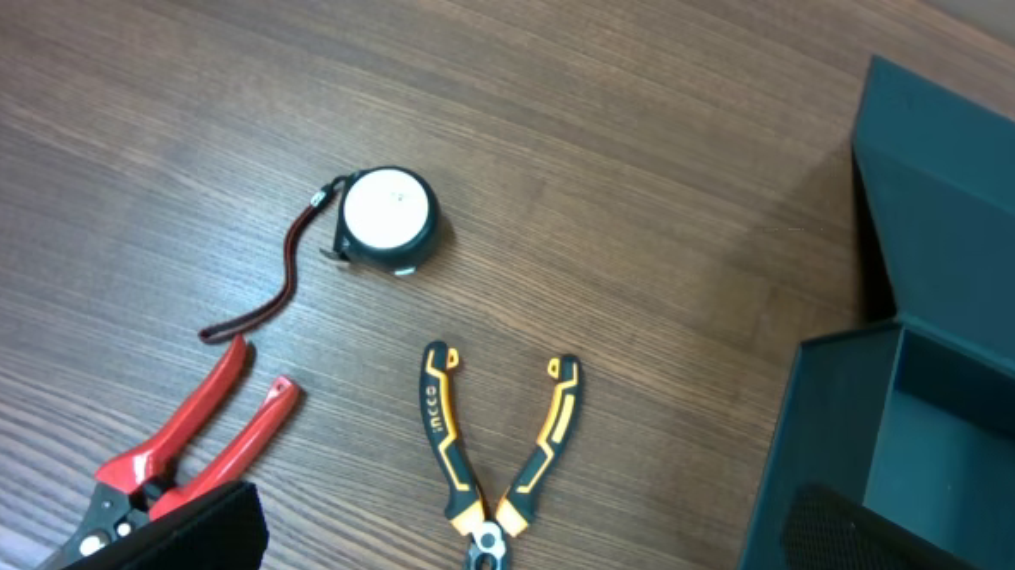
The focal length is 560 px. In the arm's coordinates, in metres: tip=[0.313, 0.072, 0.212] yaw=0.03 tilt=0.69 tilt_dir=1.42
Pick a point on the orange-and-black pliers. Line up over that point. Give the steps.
Orange-and-black pliers: pixel (467, 514)
Where the gripper would land: (465, 457)
Error right in the image ≈ 0.002 m
Error up in the image ≈ -0.029 m
Image right, in the arm's axes = (cos(yaw), sin(yaw)) = (cos(0.03), sin(0.03)) = (1.000, 0.030)
Image up, in the arm's axes = (-sin(yaw), cos(yaw)) = (-0.030, 1.000)
Move = error right × image right + error up × image up = 0.002 × (1.000, 0.030) + (-0.029) × (-0.030, 1.000) = (0.003, -0.029) m
New position = tip + move = (0.313, 0.072) + (0.003, -0.029) = (0.316, 0.043) m
Length of the move = √(0.003² + (-0.029)²) = 0.029 m
Lined up before moving (within 0.02 m)? 0.029 ≥ 0.02, so no
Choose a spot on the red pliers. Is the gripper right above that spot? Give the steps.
Red pliers: pixel (136, 495)
Where the gripper would land: (465, 457)
Error right in the image ≈ -0.163 m
Error up in the image ≈ -0.021 m
Image right, in the arm's axes = (cos(yaw), sin(yaw)) = (cos(0.03), sin(0.03)) = (1.000, 0.030)
Image up, in the arm's axes = (-sin(yaw), cos(yaw)) = (-0.030, 1.000)
Move = error right × image right + error up × image up = -0.163 × (1.000, 0.030) + (-0.021) × (-0.030, 1.000) = (-0.162, -0.026) m
New position = tip + move = (0.313, 0.072) + (-0.162, -0.026) = (0.151, 0.046) m
Length of the move = √((-0.162)² + (-0.026)²) = 0.164 m
Lined up (within 0.02 m)? 0.164 ≥ 0.02, so no
